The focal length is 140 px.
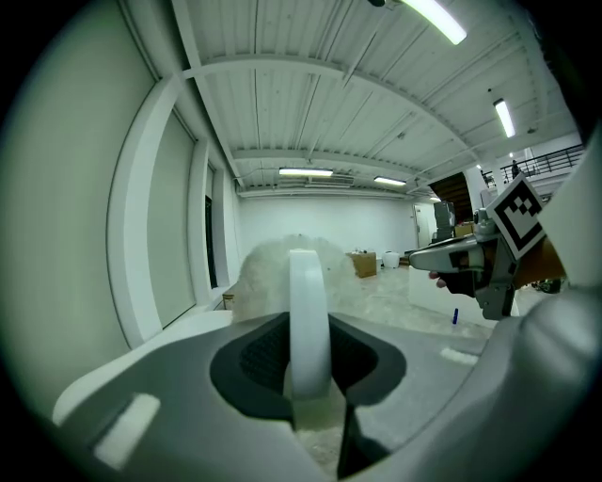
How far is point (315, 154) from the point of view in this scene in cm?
240.3

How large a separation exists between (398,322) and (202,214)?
8.520 ft

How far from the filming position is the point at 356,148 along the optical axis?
237.0 centimetres

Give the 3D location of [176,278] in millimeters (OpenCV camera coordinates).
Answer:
(-1192, 337, 1087)

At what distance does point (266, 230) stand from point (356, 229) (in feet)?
8.614

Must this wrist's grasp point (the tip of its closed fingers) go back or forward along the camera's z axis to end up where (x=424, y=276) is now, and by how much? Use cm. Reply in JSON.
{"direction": "forward", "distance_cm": 139.4}

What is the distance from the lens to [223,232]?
2.201 meters

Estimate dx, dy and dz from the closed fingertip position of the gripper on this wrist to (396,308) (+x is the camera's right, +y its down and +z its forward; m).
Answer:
(1.324, 0.858, 1.555)

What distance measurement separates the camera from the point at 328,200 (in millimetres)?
4020

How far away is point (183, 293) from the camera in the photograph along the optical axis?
1164 millimetres

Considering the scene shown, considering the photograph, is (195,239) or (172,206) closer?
(172,206)

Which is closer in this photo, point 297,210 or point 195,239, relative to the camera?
point 195,239

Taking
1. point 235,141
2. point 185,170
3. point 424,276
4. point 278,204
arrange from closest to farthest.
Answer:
point 185,170 < point 424,276 < point 235,141 < point 278,204

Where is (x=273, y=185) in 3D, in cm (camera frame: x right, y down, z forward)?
(-74.1, -153.6, 363.0)

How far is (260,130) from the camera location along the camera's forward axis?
5.955 ft

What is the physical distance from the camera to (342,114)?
1.591 metres

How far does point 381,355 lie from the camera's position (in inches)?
2.06

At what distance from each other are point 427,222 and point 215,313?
7.249 meters

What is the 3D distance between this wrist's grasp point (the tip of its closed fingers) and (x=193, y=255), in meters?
1.756

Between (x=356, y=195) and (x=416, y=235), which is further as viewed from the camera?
(x=416, y=235)

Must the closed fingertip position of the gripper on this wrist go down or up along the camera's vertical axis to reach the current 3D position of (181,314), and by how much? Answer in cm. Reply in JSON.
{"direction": "down", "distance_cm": 63.7}

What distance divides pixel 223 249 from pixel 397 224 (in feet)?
17.535

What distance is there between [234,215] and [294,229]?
158.2cm

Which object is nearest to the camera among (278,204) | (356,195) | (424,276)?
(424,276)

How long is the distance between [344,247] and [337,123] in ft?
10.192

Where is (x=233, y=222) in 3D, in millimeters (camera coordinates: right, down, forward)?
(-1402, -427, 2797)

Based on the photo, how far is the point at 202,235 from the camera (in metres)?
1.423
